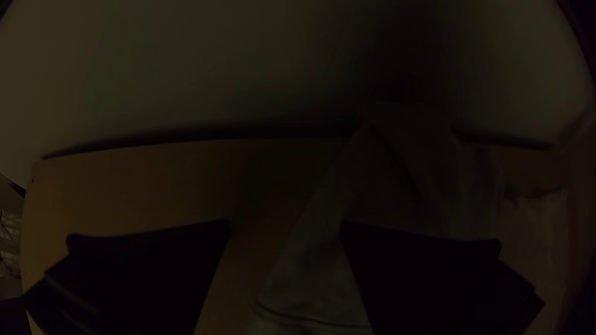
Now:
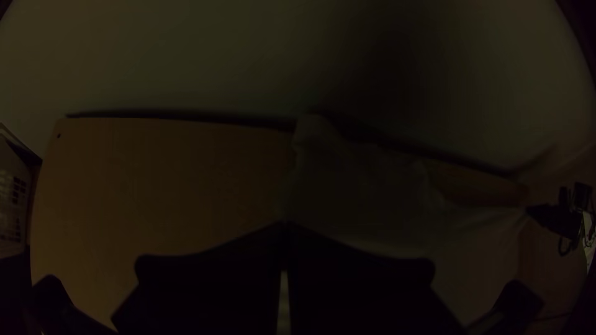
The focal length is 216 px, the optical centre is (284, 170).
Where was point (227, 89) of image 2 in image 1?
[158, 93]
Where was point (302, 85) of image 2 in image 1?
[251, 58]
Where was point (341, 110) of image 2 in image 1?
[329, 87]
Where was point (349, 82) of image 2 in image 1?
[323, 35]
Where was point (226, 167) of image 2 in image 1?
[169, 200]
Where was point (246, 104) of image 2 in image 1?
[191, 108]
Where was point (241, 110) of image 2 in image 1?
[189, 118]
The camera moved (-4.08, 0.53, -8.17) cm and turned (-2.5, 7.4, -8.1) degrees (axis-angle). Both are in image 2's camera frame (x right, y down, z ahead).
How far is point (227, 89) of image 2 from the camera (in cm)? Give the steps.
Match in image 1: (158, 93)
Lens distortion: too large to triangulate
Depth ≈ 19.4 cm
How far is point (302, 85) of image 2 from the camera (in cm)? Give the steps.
Match in image 1: (251, 58)
Lens distortion: too large to triangulate
Depth ≈ 18.9 cm
